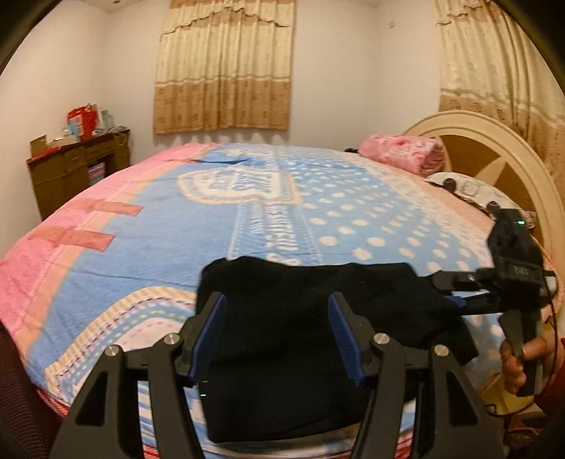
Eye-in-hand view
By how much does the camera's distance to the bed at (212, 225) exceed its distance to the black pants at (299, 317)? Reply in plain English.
Just about 7.4 inches.

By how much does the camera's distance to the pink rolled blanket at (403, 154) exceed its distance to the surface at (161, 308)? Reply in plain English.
Just about 34.8 inches.

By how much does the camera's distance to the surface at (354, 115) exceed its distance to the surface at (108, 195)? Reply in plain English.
Just about 65.3 inches.

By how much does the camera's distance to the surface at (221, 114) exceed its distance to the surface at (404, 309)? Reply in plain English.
Just about 68.3 inches.

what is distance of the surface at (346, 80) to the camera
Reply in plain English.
Maybe 72.2 inches.

